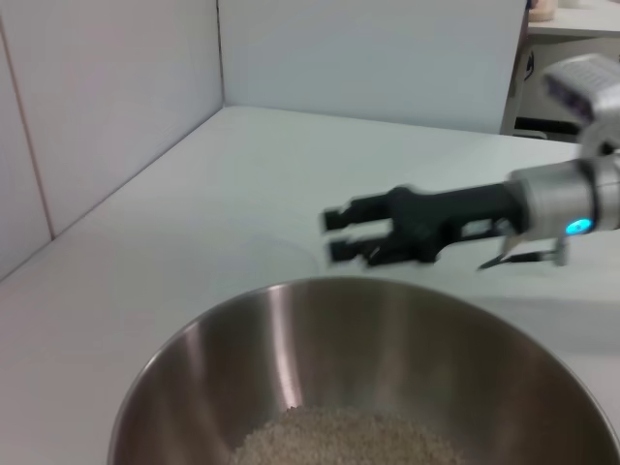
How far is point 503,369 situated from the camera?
0.329 meters

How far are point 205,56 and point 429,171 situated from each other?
33.8 centimetres

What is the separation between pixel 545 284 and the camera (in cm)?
50.3

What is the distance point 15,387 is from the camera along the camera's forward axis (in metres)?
0.399

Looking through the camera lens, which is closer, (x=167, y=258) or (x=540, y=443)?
(x=540, y=443)

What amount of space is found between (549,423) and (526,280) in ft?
0.722

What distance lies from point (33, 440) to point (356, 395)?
19.9 cm

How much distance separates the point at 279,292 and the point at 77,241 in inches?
11.43

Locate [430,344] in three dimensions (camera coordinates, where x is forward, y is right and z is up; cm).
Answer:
(35.0, 7.5, -6.5)

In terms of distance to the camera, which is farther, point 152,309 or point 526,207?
point 152,309

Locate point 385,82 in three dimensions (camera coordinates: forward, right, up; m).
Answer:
(0.797, 0.110, 0.205)

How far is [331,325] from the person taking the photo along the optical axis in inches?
14.05

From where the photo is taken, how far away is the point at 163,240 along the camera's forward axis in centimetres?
55.5

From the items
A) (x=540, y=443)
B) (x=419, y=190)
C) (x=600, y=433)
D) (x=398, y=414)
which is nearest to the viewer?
(x=600, y=433)

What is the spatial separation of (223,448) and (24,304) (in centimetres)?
23.7

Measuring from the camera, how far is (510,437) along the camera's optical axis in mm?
325

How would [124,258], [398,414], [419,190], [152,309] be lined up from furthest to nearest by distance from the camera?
[419,190] → [124,258] → [152,309] → [398,414]

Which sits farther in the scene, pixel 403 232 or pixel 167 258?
pixel 167 258

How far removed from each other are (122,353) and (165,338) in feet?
0.103

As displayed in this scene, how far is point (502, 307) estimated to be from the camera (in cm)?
47.6

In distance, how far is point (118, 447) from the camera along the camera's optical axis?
0.237m

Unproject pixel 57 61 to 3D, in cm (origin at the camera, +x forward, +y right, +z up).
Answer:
(51.7, -21.3, 15.1)

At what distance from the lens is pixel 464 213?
1.352 ft
